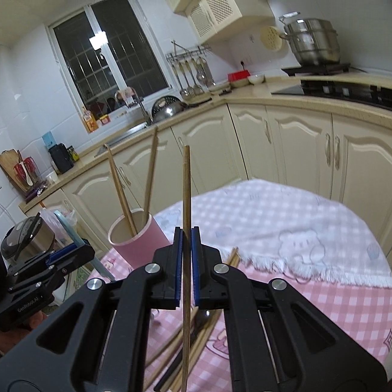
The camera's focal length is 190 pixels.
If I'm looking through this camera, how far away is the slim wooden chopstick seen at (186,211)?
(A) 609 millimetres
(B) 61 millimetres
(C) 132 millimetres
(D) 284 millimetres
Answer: C
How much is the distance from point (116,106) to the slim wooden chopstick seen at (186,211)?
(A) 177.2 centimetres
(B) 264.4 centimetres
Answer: A
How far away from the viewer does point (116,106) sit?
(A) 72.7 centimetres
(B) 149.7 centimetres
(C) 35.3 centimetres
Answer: B
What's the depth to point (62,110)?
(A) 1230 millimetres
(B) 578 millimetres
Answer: A
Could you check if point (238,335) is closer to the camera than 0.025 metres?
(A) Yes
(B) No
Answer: B
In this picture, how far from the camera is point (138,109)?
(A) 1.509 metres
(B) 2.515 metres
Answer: A
